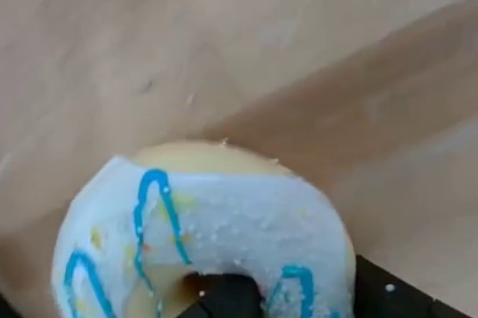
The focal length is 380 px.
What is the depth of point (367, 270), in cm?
9.1
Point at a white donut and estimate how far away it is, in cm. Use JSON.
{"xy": [214, 237], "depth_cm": 8.7}
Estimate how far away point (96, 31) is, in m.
0.10
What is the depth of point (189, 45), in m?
0.10
